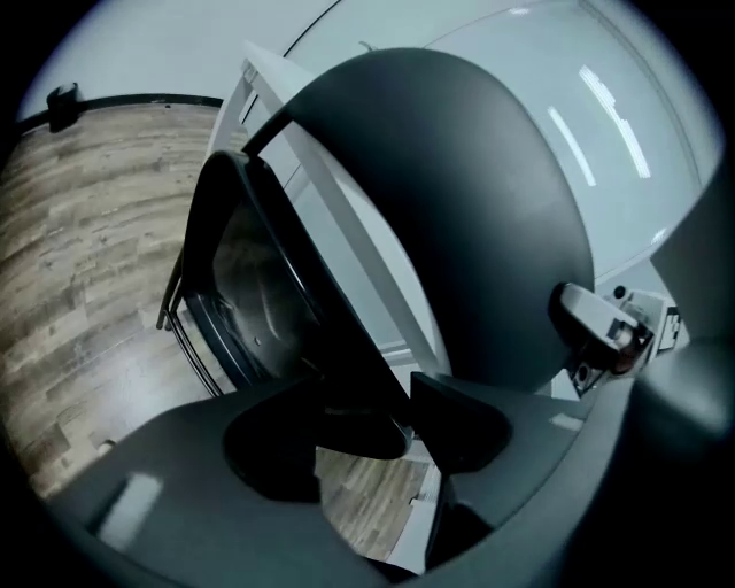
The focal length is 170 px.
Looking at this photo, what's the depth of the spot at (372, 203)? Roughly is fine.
about 0.17 metres
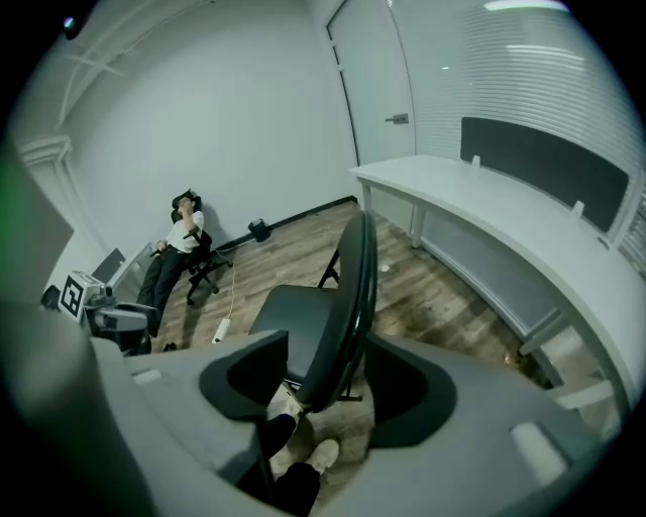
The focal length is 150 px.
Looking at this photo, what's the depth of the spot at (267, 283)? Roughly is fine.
about 1.35 metres
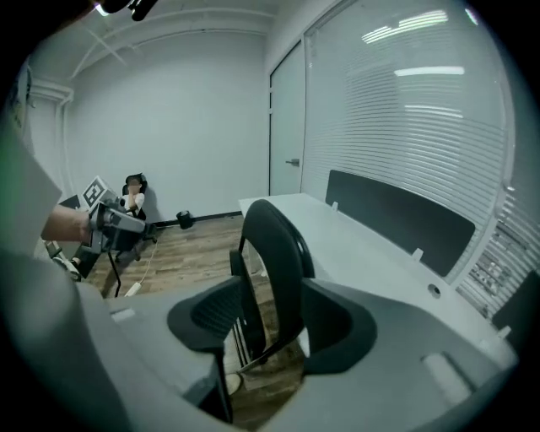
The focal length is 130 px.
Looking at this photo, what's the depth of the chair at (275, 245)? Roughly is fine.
about 0.29 metres
